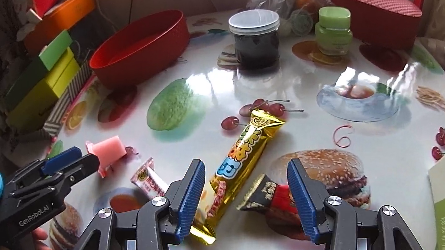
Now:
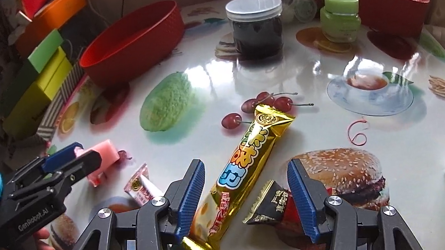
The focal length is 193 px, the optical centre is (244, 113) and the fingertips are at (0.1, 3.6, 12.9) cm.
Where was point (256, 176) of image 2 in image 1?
[249, 170]
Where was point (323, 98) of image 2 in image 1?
[313, 105]
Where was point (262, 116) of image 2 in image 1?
[256, 119]
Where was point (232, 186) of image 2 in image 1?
[228, 176]
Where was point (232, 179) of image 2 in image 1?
[228, 170]
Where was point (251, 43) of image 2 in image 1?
[250, 55]
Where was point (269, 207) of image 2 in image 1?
[259, 196]
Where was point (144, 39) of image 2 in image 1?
[152, 46]
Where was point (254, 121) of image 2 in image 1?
[249, 123]
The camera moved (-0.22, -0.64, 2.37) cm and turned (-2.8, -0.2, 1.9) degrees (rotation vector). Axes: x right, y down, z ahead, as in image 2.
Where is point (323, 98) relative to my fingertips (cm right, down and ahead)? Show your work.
Match in image 1: (313, 105)
Lens distortion: small
With the camera's turn undone = (313, 105) rotated by (2.8, 0.2, -1.9) degrees = (314, 93)
Shift in x = 314 − 323 = -9 px, too small to triangulate
Depth ≈ 17.7 cm
Right of the camera ≈ 7.8 cm
Down from the camera ≈ -1.5 cm
From the fingertips = (right, down, depth) − fingertips = (7.8, -1.5, 17.7) − (0.1, 3.6, 12.9) = (7.7, -5.1, 4.8) cm
Between the fingers? no
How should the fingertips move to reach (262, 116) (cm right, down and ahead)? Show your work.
Match in image 1: (256, 119)
Lens distortion: small
With the camera's turn undone = (256, 119) rotated by (2.8, 0.2, -1.9) degrees = (257, 109)
Shift in y = 109 − 116 = -7 px, too small to triangulate
Depth ≈ 15.9 cm
Right of the camera = (x − centre x) × depth ÷ focal length = (262 − 244) × 15.9 ÷ 193 = 1.5 cm
Down from the camera = (y − centre y) × depth ÷ focal length = (116 − 113) × 15.9 ÷ 193 = 0.2 cm
From the fingertips = (right, down, depth) − fingertips = (1.5, 0.2, 15.9) − (0.1, 3.6, 12.9) = (1.4, -3.4, 3.0) cm
Between the fingers? no
